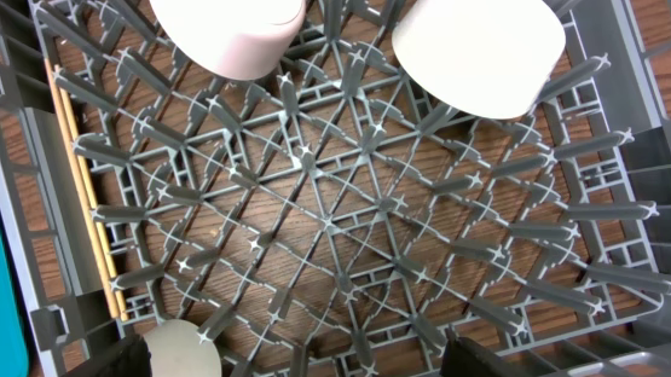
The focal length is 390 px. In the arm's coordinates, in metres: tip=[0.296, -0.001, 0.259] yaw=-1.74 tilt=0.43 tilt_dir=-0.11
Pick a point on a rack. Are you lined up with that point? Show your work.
Rack: pixel (324, 239)
Where the gripper would land: (305, 253)
Error right in the image ≈ 0.017 m
Error up in the image ≈ 0.013 m
Image right, in the arm's axes = (cos(yaw), sin(yaw)) = (cos(-1.74), sin(-1.74)) = (-0.168, -0.986)
Image up, in the arm's axes = (-sin(yaw), cos(yaw)) = (0.986, -0.168)
Move = error right × image right + error up × image up = 0.017 × (-0.168, -0.986) + 0.013 × (0.986, -0.168) = (0.010, -0.019) m
Goal = tip + move = (0.296, -0.001) + (0.010, -0.019) = (0.306, -0.020) m
Length of the move = √(0.010² + (-0.019)²) = 0.021 m
Lined up (within 0.02 m)? 0.021 ≥ 0.02, so no
